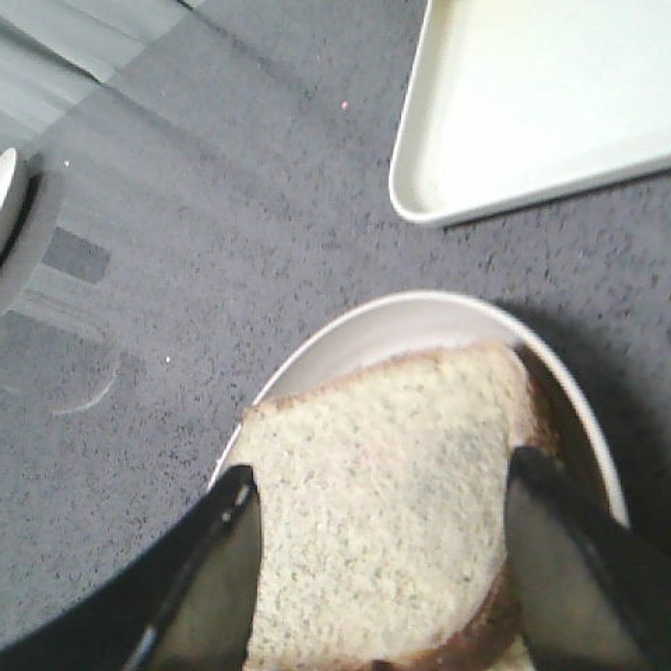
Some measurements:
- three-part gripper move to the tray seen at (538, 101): Right: 61 mm, up: 56 mm, forward: 190 mm
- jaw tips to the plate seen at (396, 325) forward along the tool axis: 141 mm
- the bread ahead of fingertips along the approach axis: 75 mm
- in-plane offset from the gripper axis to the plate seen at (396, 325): Right: 4 mm, down: 21 mm
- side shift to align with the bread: Left: 2 mm
